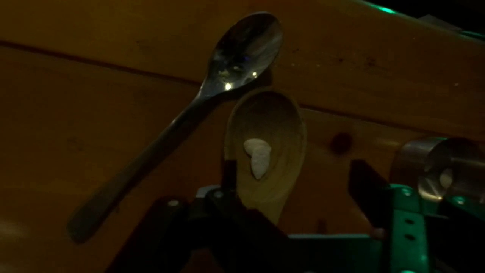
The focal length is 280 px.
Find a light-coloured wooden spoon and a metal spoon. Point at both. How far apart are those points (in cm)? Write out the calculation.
Light-coloured wooden spoon: at (265, 118), depth ≈ 18.2 cm
Metal spoon: at (244, 53), depth ≈ 16.8 cm
Gap in the image plane ≈ 4.1 cm
Depth gap = 18.2 − 16.8 = 1.4 cm
Distance = √(gap in the image plane² + depth gap²) = √(4.1² + 1.4²) = 4.3 cm
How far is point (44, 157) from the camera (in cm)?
15.8
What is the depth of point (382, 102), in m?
0.207
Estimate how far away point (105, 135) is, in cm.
16.5
